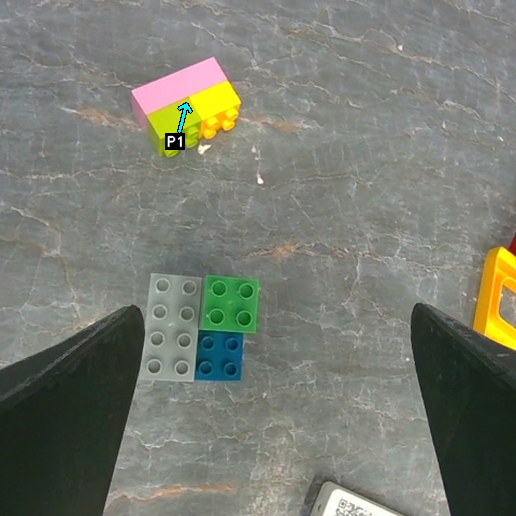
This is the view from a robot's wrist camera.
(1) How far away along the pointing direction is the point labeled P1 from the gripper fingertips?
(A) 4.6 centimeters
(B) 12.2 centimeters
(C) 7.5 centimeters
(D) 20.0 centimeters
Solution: (D)
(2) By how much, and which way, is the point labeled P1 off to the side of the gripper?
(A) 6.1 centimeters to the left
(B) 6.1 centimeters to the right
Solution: (A)
